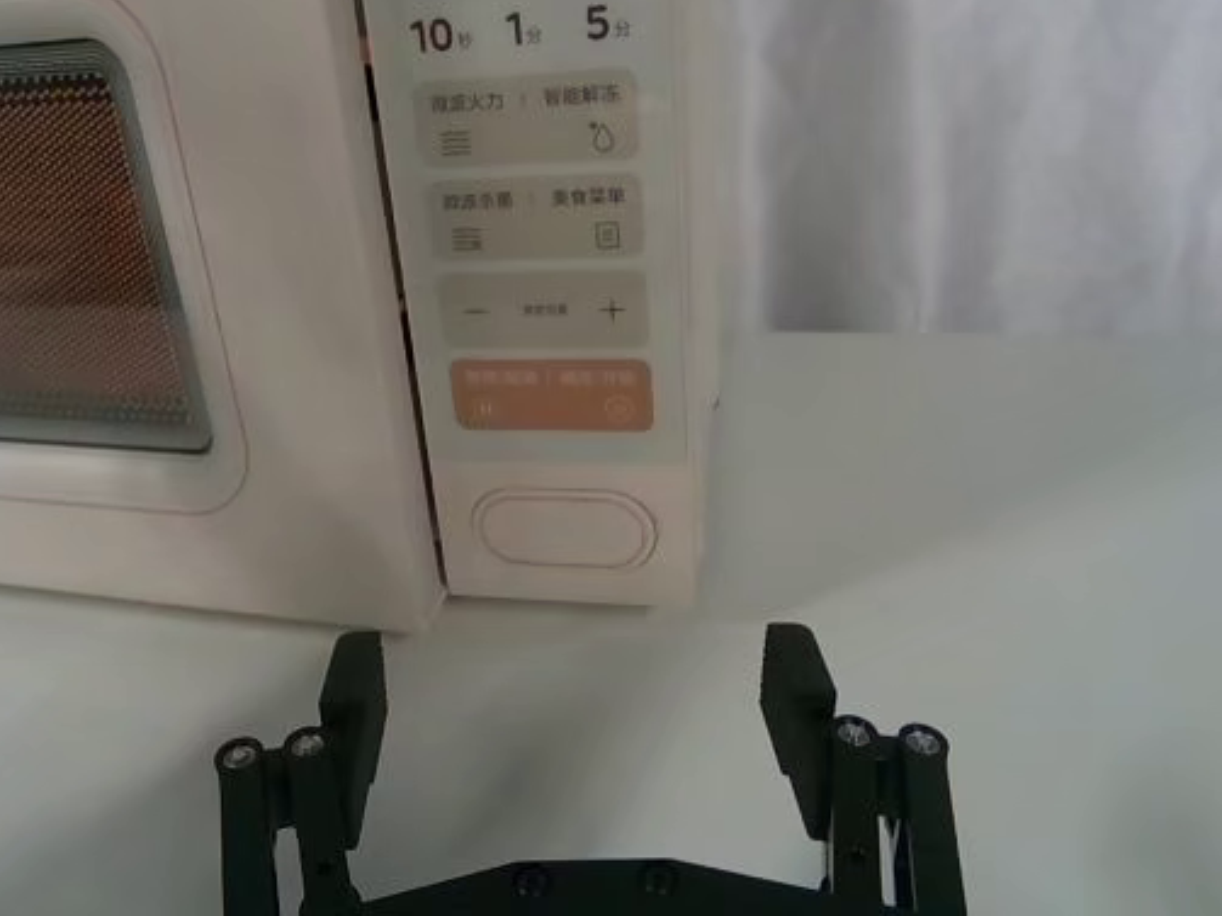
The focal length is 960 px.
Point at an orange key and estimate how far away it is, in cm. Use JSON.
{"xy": [555, 394], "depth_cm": 27.6}
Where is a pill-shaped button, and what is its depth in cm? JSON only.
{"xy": [564, 530], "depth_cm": 29.5}
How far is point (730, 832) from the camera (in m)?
0.241
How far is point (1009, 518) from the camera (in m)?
0.350
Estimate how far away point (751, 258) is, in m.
0.598
